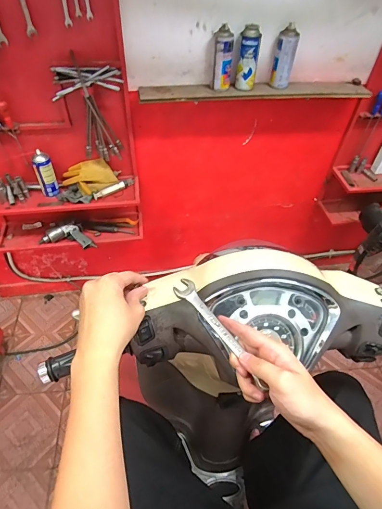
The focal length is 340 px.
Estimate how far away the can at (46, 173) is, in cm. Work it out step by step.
Endpoints: (37, 148), (52, 197)
Actual size ≈ 18.7 cm
Apparent size = √((52 − 37)² + (197 − 148)²) = 51 px
Depth = focal length × actual size ÷ apparent size = 340 × 18.7 ÷ 51 = 124.7 cm
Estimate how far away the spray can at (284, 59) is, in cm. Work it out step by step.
Endpoints: (292, 22), (275, 89)
Actual size ≈ 22.2 cm
Apparent size = √((292 − 275)² + (89 − 22)²) = 69 px
Depth = focal length × actual size ÷ apparent size = 340 × 22.2 ÷ 69 = 109.4 cm
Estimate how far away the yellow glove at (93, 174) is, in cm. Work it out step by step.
Endpoints: (62, 185), (108, 164)
Actual size ≈ 19.1 cm
Apparent size = √((108 − 62)² + (185 − 164)²) = 51 px
Depth = focal length × actual size ÷ apparent size = 340 × 19.1 ÷ 51 = 127.3 cm
